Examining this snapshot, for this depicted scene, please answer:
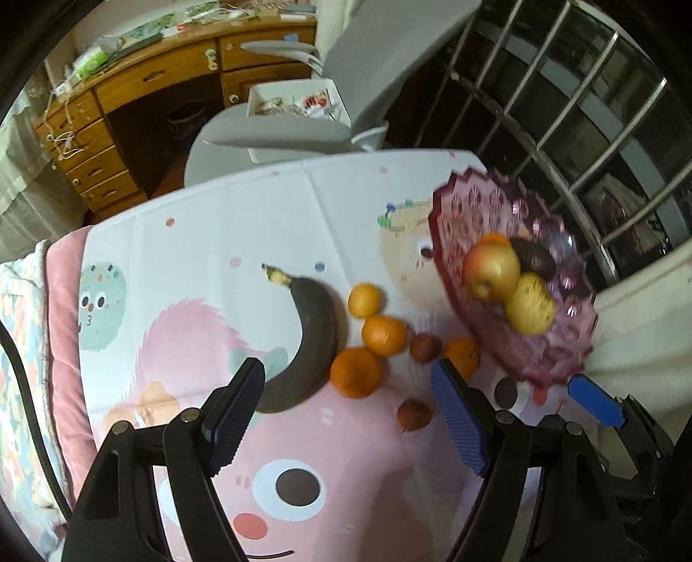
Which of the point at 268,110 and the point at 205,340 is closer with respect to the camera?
the point at 205,340

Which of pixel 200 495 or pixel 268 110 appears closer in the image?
pixel 200 495

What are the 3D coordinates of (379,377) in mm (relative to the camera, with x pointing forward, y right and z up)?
(216, 29, -70)

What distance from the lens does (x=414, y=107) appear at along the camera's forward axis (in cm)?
70.7

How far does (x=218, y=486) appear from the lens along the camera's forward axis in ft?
0.59

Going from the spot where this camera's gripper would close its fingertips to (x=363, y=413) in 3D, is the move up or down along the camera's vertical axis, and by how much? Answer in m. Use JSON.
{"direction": "down", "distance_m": 0.076}

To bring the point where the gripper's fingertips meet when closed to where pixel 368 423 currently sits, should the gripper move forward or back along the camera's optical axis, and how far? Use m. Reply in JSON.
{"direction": "forward", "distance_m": 0.096}

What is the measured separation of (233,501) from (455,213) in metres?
0.39

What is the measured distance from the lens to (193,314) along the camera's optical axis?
0.24m

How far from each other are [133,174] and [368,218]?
47.16 inches

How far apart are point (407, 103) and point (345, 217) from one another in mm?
708

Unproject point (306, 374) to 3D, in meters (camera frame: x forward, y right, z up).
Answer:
(0.211, -0.031, -0.067)

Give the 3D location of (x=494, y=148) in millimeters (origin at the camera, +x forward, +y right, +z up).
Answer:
(492, 356, 344)

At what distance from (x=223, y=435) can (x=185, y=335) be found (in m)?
0.20

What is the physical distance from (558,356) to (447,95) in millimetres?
703

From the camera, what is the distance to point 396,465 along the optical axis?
0.21 meters

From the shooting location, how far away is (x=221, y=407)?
3.01 inches

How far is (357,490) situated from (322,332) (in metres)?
0.16

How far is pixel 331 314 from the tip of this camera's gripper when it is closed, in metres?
0.10

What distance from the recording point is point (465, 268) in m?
0.26

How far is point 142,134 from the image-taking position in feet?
2.70

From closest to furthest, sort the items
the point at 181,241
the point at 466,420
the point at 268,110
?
the point at 466,420
the point at 181,241
the point at 268,110

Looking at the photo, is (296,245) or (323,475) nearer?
(323,475)

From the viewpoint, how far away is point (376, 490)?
202 millimetres

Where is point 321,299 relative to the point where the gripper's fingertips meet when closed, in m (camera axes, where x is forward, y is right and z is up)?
(0.108, -0.020, 0.030)

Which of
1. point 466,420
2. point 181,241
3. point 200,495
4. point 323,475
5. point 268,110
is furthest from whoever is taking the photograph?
point 268,110

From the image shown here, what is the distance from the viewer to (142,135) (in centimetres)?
83.5
